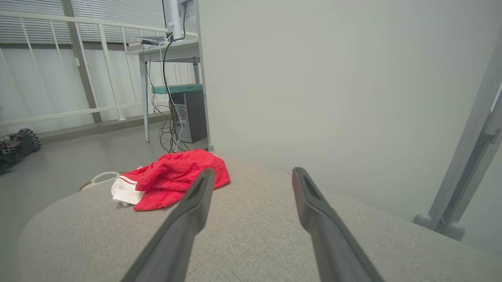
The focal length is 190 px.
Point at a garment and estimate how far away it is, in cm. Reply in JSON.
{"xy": [172, 178], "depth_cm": 36.9}
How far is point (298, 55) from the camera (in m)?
0.62
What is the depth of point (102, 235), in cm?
30.3
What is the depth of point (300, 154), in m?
0.71
